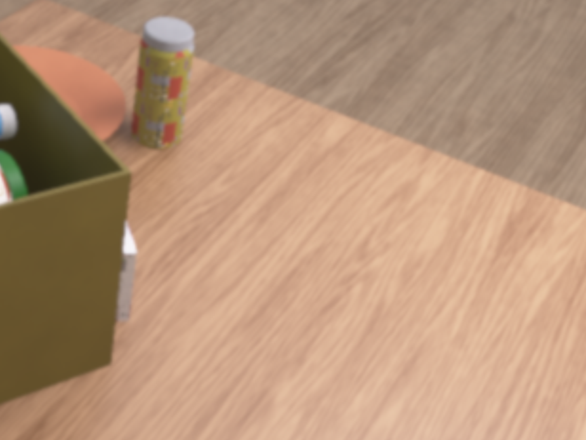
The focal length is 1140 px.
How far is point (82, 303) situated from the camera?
0.974m

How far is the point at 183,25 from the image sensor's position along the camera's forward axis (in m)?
1.288

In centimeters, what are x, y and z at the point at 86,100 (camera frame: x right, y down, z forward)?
(-25.2, -14.7, 138.8)

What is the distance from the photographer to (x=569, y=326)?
47.86 inches

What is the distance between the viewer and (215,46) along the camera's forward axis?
2912 mm

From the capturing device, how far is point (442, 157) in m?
1.437

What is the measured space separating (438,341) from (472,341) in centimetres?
3.6

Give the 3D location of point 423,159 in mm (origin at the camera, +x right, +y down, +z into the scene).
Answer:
(159, -74, 1426)

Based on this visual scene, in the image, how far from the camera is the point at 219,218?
125.8cm

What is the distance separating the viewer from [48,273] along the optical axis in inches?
36.47

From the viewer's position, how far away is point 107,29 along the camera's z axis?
61.09 inches

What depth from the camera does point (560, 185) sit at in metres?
2.665

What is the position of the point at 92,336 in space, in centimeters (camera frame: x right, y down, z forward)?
(-17.9, 10.4, 100.7)
